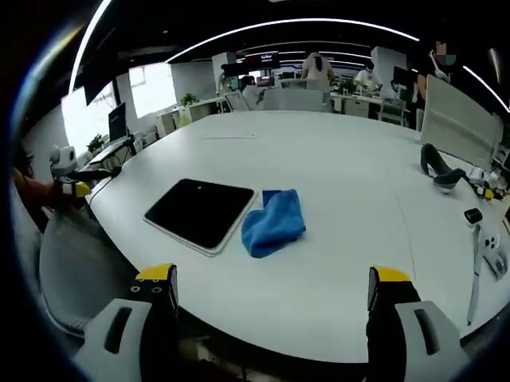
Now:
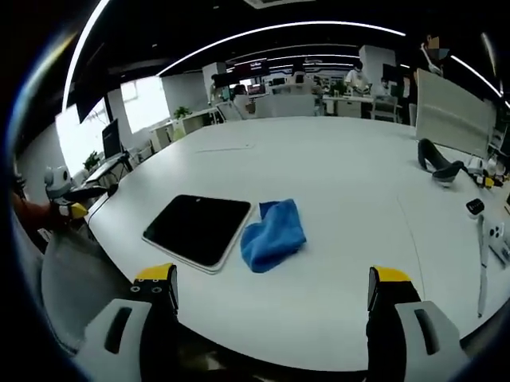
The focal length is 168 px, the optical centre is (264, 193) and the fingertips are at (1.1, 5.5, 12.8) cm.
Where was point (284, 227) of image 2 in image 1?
[284, 215]
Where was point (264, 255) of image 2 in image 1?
[264, 240]
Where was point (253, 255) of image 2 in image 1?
[253, 240]
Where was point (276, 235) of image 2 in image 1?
[277, 223]
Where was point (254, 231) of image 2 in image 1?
[255, 218]
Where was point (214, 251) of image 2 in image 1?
[215, 235]
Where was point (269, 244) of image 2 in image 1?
[270, 231]
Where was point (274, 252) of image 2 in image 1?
[274, 239]
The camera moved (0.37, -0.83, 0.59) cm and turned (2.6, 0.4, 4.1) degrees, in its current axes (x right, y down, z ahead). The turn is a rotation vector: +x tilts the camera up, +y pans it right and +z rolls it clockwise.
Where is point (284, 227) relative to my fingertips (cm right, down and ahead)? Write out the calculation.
In image 1: (284, 215)
Lens distortion: small
Corrected for the turn = (284, 215) rotated by (-2.6, -0.4, -4.1) degrees = (285, 221)
Shift in y = 221 − 227 = -6 px, too small to triangulate
Depth ≈ 25.5 cm
Right of the camera = (x − centre x) × depth ÷ focal length = (284 − 264) × 25.5 ÷ 168 = 3.0 cm
Down from the camera = (y − centre y) × depth ÷ focal length = (227 − 193) × 25.5 ÷ 168 = 5.2 cm
Offset = (right, down, depth) − fingertips = (3.0, 5.2, 25.5) − (1.1, 5.5, 12.8) = (1.9, -0.3, 12.7) cm
Would closing now pinch that exact spot? no
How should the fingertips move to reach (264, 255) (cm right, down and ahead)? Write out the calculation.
In image 1: (264, 240)
Lens distortion: small
Corrected for the turn = (264, 240) rotated by (-2.6, -0.4, -4.1) degrees = (267, 248)
Shift in y = 248 − 255 = -7 px, too small to triangulate
Depth ≈ 21.9 cm
Right of the camera ≈ 0.1 cm
Down from the camera ≈ 8.4 cm
Offset = (right, down, depth) − fingertips = (0.1, 8.4, 21.9) − (1.1, 5.5, 12.8) = (-1.0, 2.9, 9.1) cm
Would closing now pinch that exact spot? no
